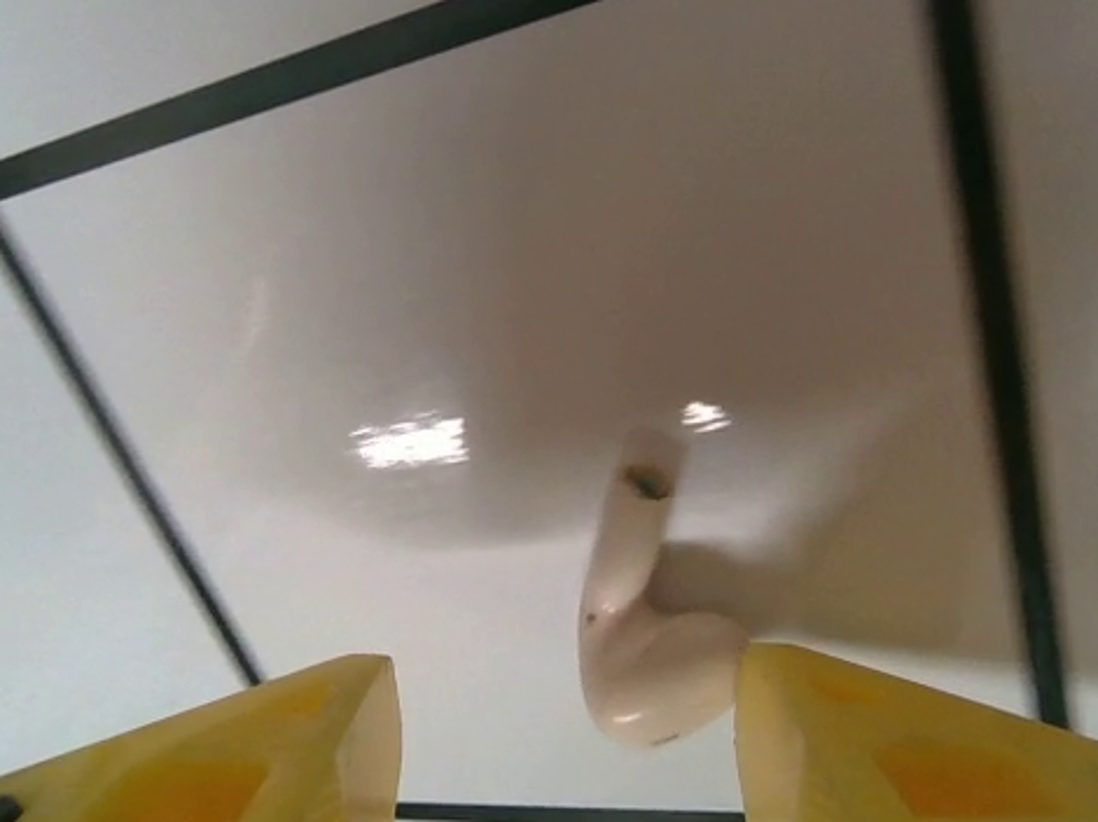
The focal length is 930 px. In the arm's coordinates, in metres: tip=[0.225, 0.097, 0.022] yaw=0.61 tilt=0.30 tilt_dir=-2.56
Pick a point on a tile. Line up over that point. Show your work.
Tile: pixel (501, 234)
Spot straight below the gripper: (593, 621)
Gap right in the image ≈ -0.008 m
Gap up in the image ≈ 0.045 m
Image right, in the arm's axes = (cos(yaw), sin(yaw)) = (cos(0.61), sin(0.61)) = (0.820, 0.573)
Image up, in the arm's axes = (-sin(yaw), cos(yaw)) = (-0.573, 0.820)
Move = gap right · image right + gap up · image up = -0.008 · (0.820, 0.573) + 0.045 · (-0.573, 0.820) = (-0.032, 0.032) m
Goal = tip + move = (0.225, 0.097) + (-0.032, 0.032) = (0.193, 0.129) m
Distance to move = √((-0.032)² + 0.032²) = 0.045 m
Lined up already (within 0.02 m)? 0.045 ≥ 0.02, so no
